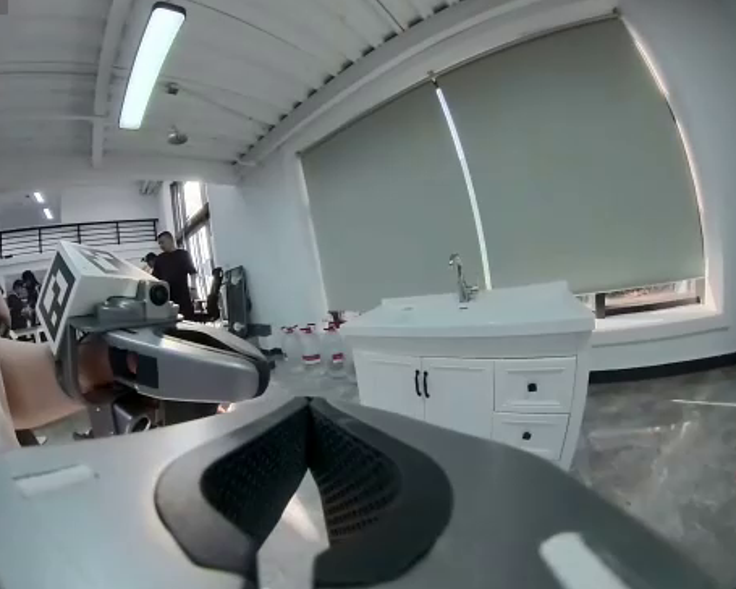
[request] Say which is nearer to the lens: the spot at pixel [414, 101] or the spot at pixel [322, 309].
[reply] The spot at pixel [414, 101] is nearer the lens.
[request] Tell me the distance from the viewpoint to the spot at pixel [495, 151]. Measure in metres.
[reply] 1.74 m or so.
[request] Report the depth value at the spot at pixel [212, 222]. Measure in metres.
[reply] Estimated at 3.74 m.
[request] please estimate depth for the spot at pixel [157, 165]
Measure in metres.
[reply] It's about 2.06 m away.
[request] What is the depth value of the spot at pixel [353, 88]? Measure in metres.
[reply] Close to 1.91 m.
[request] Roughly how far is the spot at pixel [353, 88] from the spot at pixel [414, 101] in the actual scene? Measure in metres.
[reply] ~0.60 m
